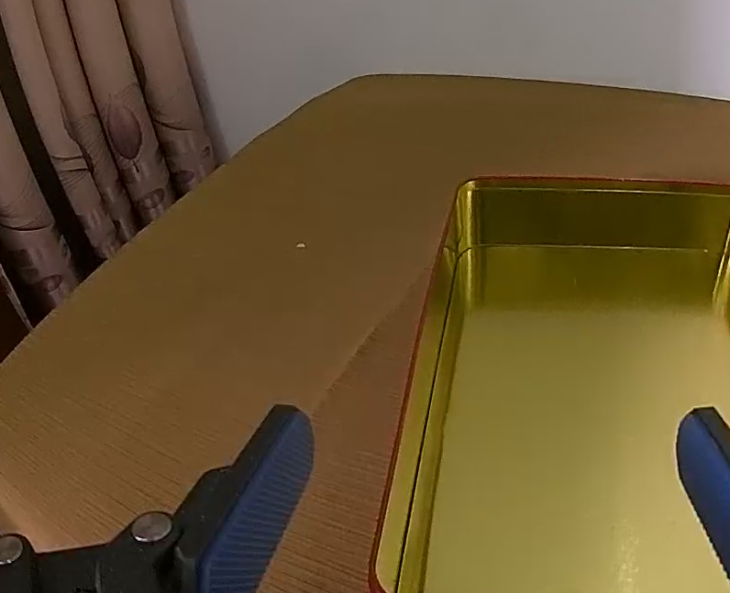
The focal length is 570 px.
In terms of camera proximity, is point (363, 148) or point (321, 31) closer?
point (363, 148)

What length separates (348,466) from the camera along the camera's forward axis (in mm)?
246

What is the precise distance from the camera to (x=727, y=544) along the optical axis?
74mm

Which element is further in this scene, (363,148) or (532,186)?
(363,148)

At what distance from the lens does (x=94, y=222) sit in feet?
2.44

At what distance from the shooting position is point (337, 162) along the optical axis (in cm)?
47.5

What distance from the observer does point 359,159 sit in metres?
0.48

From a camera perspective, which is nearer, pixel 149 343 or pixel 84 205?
pixel 149 343

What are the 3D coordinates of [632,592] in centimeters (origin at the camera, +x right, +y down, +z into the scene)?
(9.2, 11.4, 17.3)

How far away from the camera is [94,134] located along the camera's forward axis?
28.08 inches

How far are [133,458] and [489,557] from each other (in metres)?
0.18

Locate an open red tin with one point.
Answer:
[420, 385]

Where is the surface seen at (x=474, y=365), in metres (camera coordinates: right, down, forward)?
(0.053, 0.034, 0.274)

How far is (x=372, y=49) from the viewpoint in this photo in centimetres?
68.8

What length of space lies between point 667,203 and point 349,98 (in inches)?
15.98

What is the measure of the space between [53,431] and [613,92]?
57.3 centimetres

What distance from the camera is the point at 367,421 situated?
264mm

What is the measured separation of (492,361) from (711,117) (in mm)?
370
